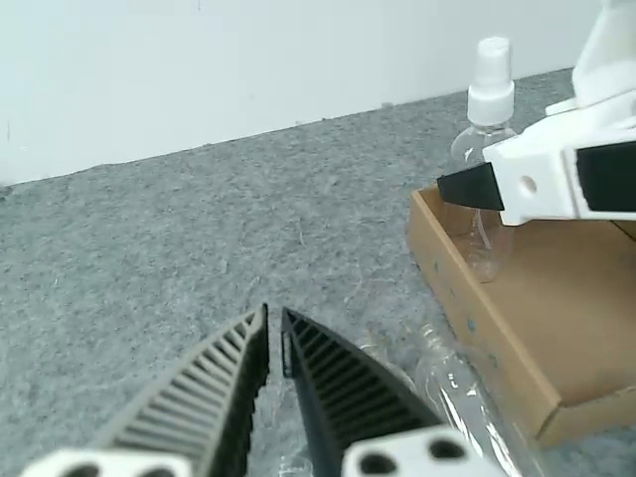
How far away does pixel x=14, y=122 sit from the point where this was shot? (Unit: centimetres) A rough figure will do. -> Roughly 47 centimetres from the viewpoint.
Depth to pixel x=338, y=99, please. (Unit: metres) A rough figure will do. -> That's 0.53 metres.
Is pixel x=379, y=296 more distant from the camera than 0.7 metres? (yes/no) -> no
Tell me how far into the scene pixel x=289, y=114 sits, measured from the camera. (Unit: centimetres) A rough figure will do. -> Close to 53 centimetres.
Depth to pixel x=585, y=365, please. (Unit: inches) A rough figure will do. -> Roughly 11 inches from the viewpoint.
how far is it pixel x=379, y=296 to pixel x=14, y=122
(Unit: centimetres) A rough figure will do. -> Just about 42 centimetres.
